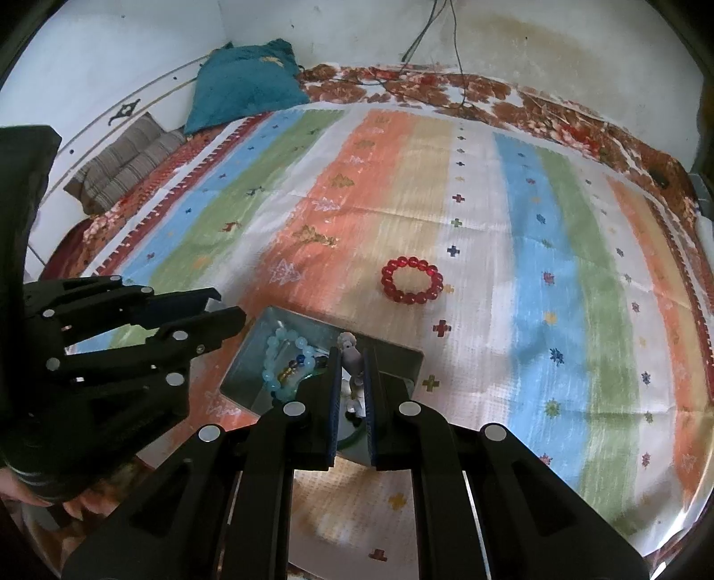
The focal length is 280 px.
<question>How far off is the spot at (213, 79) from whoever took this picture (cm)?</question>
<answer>61.5 cm</answer>
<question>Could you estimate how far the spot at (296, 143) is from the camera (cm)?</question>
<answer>52.2 cm</answer>
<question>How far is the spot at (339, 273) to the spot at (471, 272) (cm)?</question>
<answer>15.7 cm</answer>
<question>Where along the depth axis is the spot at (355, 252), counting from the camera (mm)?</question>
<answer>336 mm</answer>
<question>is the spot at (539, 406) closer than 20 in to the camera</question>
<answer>Yes</answer>
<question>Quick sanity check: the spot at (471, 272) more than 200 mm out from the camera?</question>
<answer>Yes</answer>
